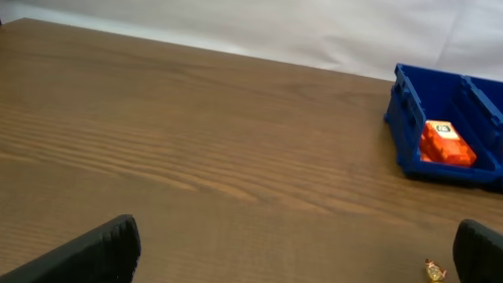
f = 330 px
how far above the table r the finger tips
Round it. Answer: about 6 inches
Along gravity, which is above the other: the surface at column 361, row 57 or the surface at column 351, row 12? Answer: the surface at column 351, row 12
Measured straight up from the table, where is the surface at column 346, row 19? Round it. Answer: about 4 inches
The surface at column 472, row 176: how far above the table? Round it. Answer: about 1 inch
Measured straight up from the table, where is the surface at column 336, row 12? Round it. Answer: about 4 inches
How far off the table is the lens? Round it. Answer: about 10 inches
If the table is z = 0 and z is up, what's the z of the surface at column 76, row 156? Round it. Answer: about 0 inches
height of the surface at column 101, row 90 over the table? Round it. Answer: about 0 inches
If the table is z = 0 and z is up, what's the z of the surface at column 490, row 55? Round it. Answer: about 3 inches
